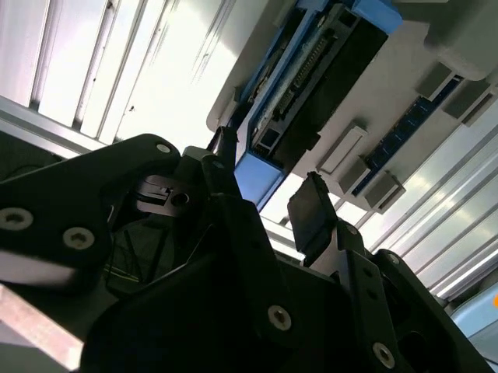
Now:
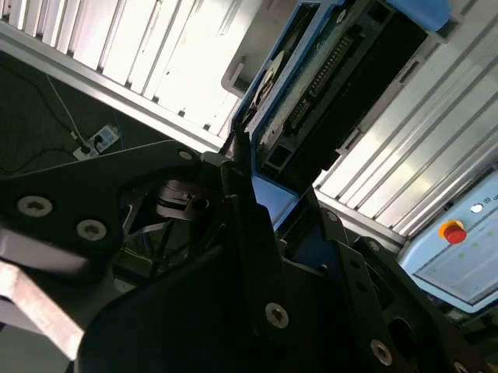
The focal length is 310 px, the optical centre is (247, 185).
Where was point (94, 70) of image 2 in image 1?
[26, 107]
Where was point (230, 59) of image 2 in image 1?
[219, 89]
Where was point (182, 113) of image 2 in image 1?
hidden
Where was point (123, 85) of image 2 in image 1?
[70, 126]
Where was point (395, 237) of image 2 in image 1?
hidden
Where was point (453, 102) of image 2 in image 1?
out of view
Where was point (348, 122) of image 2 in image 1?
moved
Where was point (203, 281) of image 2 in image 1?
on the gripper
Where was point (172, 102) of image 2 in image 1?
hidden
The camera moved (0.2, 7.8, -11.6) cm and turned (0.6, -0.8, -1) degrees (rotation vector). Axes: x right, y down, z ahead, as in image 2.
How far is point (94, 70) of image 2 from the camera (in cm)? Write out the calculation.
Same point in image 1: (26, 107)
Lens distortion: small
Corrected for the turn = (26, 107) rotated by (-0.6, 0.8, 1) degrees = (34, 107)
Parallax in x = 34 − 94 = -60 px
Pixels from centre = 34 − 247 = -213 px
Depth = (focal length × move right − pixels from centre × move ahead) / parallax = (310 × 0.2 − (-213) × (-11.6)) / (-60) = (62 − 2470.8) / (-60) = -2408.8 / (-60) = 40.1 cm
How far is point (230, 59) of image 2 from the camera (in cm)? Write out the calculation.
Same point in image 1: (219, 89)
Lens distortion: small
Corrected for the turn = (219, 89) rotated by (-0.6, 0.8, 1) degrees = (225, 92)
Parallax in y = 92 − 59 = 33 px
Pixels from centre = 92 − 185 = -93 px
Depth = (focal length × move down − pixels from centre × move ahead) / parallax = (310 × 7.8 − (-93) × (-11.6)) / 33 = (2418 − 1078.8) / 33 = 1339.2 / 33 = 40.6 cm
